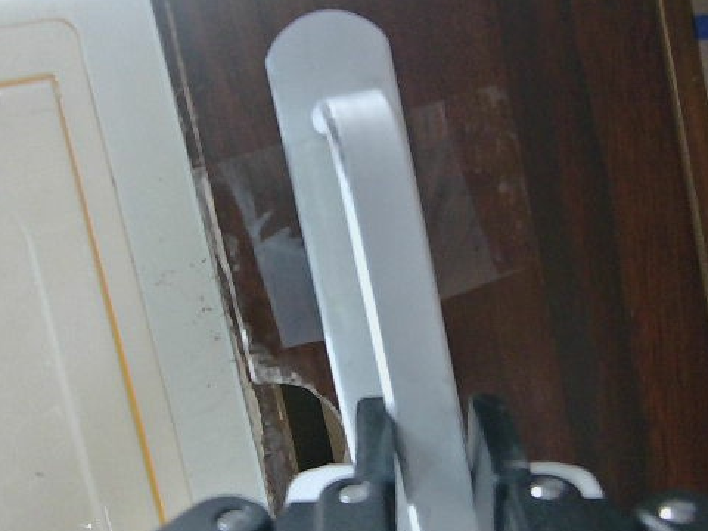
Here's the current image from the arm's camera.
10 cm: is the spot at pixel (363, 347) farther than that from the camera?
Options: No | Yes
Yes
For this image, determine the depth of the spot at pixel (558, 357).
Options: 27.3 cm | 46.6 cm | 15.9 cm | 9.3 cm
27.3 cm
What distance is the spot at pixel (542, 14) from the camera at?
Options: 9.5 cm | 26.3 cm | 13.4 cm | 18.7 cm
26.3 cm
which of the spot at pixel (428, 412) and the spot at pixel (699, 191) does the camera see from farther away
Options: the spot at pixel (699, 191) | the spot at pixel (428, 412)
the spot at pixel (699, 191)
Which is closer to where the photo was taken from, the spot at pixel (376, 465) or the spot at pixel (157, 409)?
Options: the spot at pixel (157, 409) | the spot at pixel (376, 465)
the spot at pixel (376, 465)
